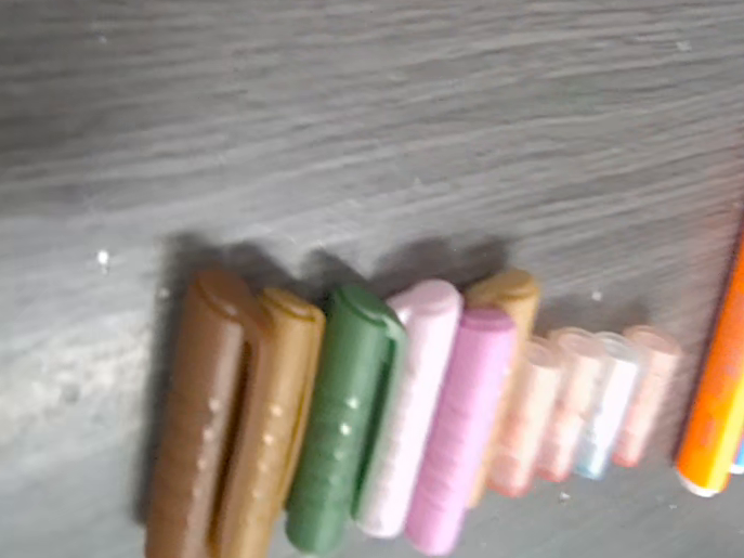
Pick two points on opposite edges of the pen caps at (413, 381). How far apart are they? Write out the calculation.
Actual size ≈ 5.7 cm
Endpoints: (392, 537), (427, 279)
Size in pixels = √((427 - 392)² + (537 - 279)²) = 260 px
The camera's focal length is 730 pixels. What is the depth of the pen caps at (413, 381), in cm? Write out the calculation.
Depth = focal length × actual size / size in pixels = 730 × 5.7 / 260 = 16.0 cm
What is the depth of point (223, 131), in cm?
12.2
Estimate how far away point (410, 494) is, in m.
0.161
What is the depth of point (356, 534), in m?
0.183
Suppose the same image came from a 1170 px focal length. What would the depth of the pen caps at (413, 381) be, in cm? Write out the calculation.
Depth = focal length × actual size / size in pixels = 1170 × 5.7 / 260 = 25.6 cm
